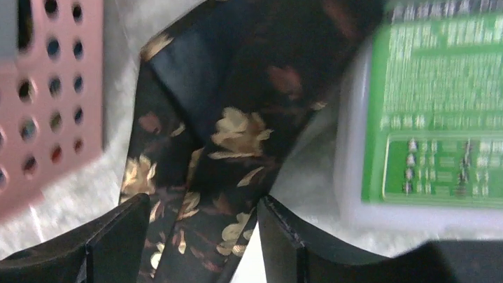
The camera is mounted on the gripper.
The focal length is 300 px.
Estimate how far the green label at (435,153) sits to the left or right of the gripper tips.
Answer: 70 mm to the right
Where along the depth axis is the green label at (435,153), counting from the camera?
Answer: 88 mm
